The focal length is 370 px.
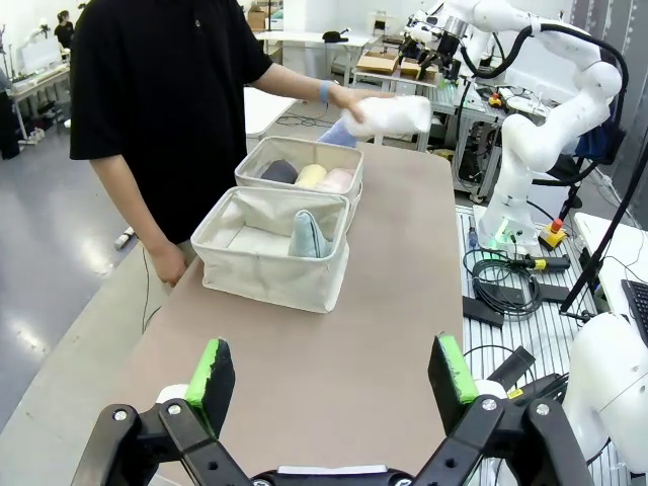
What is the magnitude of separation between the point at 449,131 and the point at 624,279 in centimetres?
246.8

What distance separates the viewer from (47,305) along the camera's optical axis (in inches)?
67.16

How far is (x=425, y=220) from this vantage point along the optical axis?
0.945 metres

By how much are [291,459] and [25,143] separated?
4.883 m

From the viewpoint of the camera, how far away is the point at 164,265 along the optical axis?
0.827 meters

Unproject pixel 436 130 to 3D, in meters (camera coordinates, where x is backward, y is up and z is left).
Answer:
(-3.144, 1.077, -1.045)

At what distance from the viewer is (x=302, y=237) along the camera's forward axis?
61.8cm

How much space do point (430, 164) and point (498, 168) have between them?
1.685m

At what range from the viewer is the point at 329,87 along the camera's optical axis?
0.954m

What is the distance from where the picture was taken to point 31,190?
8.537ft

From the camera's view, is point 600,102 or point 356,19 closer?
point 600,102

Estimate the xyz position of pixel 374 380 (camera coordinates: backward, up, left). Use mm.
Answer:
(-595, -227, -87)

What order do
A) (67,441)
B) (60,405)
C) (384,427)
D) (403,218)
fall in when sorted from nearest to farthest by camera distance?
(384,427)
(403,218)
(67,441)
(60,405)

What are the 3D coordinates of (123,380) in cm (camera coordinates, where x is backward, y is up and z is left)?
(-55.3, -23.5, 35.4)

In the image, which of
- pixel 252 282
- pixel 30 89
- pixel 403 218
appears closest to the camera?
pixel 252 282

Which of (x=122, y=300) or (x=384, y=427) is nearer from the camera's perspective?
(x=384, y=427)

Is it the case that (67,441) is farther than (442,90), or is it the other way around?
(442,90)

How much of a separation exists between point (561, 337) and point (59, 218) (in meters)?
3.091

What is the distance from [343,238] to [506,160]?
61.5 cm

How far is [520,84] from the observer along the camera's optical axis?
2212 millimetres

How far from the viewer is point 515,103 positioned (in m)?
2.089

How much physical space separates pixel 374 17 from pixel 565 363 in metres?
3.882

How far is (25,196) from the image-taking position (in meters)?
2.524
